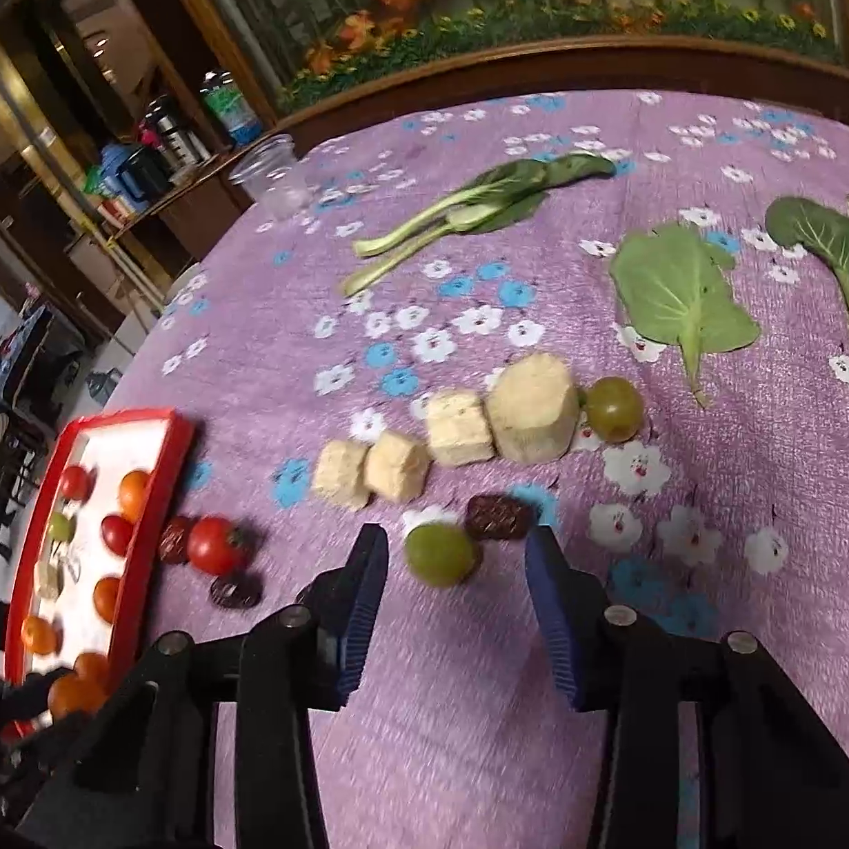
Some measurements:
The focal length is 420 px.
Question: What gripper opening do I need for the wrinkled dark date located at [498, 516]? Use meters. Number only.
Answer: 0.018

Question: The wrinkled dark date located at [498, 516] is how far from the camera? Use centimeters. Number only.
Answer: 15.1

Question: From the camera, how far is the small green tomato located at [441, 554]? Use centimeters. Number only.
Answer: 14.6

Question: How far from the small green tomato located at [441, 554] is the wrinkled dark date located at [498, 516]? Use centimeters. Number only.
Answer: 2.5

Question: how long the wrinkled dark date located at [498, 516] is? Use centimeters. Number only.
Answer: 2.7

